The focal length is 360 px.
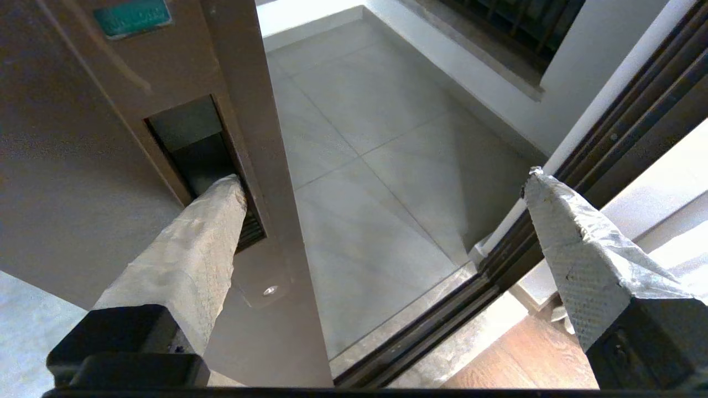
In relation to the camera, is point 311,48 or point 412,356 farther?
point 311,48

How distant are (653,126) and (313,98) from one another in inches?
54.79

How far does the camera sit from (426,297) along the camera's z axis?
4.123 feet

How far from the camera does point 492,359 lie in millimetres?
1110

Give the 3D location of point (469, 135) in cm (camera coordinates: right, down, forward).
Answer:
(52.8, -31.2, 166.7)

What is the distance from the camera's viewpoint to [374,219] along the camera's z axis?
4.652ft

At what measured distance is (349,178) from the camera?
150.9cm

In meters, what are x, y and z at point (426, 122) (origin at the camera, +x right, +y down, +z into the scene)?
(0.333, -0.376, 1.693)

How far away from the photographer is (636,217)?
2.127 ft

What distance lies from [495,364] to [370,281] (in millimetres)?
476

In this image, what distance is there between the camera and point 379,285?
4.207ft

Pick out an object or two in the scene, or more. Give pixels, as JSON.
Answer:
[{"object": "glass balcony door", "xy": [83, 165]}]

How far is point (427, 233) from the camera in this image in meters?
1.401

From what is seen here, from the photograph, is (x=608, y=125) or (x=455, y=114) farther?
(x=455, y=114)

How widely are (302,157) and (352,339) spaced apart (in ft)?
2.521

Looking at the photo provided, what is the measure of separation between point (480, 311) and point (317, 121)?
1.043m

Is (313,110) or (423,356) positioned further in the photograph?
(313,110)

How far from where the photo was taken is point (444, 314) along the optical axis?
1195 millimetres
